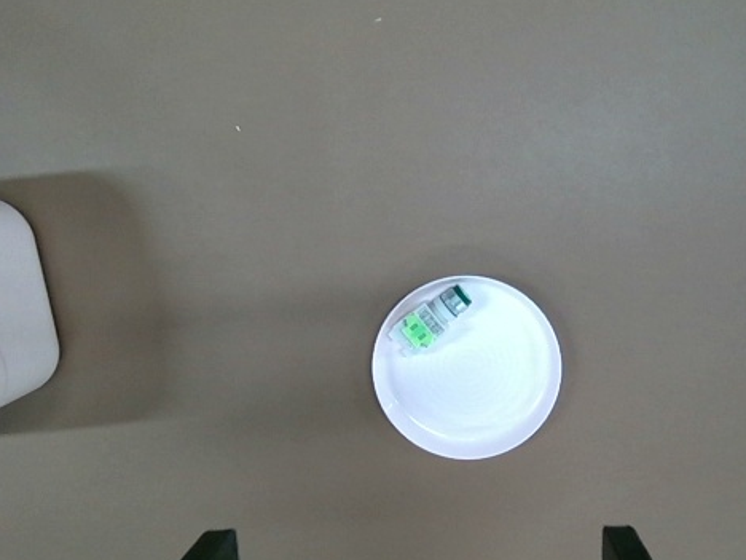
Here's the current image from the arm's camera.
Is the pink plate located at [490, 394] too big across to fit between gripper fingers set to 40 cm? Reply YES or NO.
NO.
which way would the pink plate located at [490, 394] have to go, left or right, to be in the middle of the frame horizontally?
left
